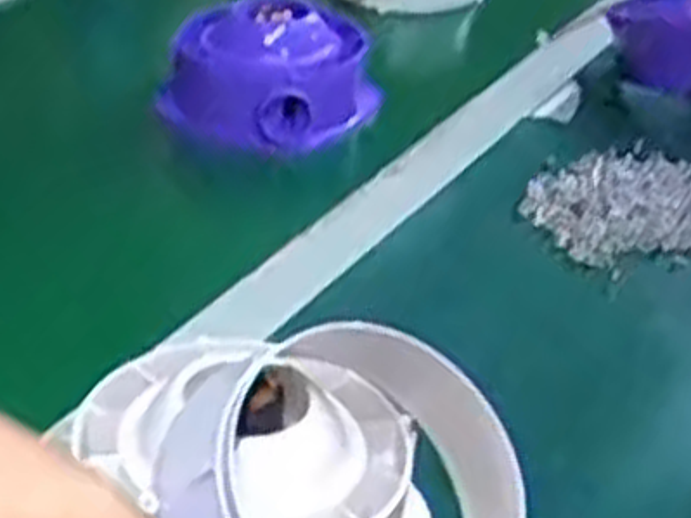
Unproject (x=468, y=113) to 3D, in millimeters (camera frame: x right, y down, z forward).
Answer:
(80, -96, 879)

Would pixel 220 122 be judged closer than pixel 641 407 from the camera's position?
No

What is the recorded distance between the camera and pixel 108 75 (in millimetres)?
1288

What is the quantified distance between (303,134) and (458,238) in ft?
0.61

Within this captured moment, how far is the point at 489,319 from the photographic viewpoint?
66.2cm

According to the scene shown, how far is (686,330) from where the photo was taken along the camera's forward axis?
2.307 feet

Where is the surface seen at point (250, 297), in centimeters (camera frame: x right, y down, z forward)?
(-4.9, 2.0, 67.7)

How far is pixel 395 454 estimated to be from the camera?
52.3cm

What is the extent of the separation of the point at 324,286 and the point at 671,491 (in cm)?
19.6

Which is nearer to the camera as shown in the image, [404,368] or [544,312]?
[404,368]

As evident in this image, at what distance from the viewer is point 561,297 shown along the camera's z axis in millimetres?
700

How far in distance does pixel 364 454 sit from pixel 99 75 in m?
0.85

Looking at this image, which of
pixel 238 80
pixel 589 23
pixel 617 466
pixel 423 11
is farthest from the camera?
pixel 423 11

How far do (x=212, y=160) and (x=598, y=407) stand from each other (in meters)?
0.38

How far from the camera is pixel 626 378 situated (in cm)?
65.0

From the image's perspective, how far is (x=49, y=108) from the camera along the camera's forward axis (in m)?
1.29

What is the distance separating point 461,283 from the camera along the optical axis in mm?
674

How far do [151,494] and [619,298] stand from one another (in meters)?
0.33

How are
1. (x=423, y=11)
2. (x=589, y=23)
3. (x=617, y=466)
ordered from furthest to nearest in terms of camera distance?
(x=423, y=11) > (x=589, y=23) > (x=617, y=466)

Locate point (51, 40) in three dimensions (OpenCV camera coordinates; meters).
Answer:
(-0.282, -0.210, 1.244)

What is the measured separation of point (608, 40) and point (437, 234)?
31.5 centimetres

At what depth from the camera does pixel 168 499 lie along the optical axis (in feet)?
1.46

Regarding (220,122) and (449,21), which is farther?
(449,21)
